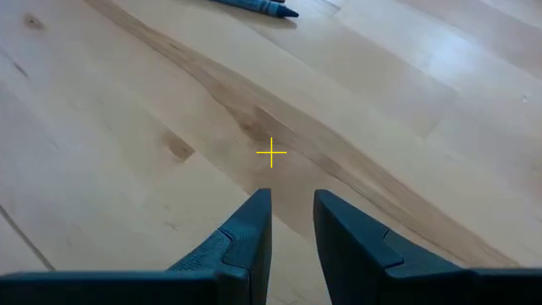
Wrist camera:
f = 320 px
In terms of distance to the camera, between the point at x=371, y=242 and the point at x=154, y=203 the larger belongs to the point at x=154, y=203.
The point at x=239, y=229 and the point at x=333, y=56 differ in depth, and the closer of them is the point at x=239, y=229.
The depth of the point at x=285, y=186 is 17cm.
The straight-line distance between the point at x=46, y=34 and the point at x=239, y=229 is 22cm.
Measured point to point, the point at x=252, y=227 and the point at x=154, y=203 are 10cm apart.
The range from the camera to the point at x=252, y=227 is 8cm.
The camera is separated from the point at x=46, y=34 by 22cm.
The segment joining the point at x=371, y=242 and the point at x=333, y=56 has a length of 16cm.
